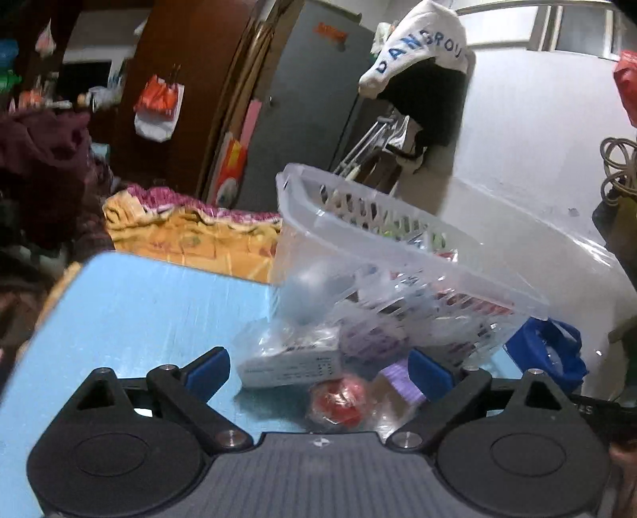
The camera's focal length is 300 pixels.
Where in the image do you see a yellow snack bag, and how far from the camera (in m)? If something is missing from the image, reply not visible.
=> not visible
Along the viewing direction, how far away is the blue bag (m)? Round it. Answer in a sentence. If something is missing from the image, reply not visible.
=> The blue bag has a depth from the camera of 0.6m.
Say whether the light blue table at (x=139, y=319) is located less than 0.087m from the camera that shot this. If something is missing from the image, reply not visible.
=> no
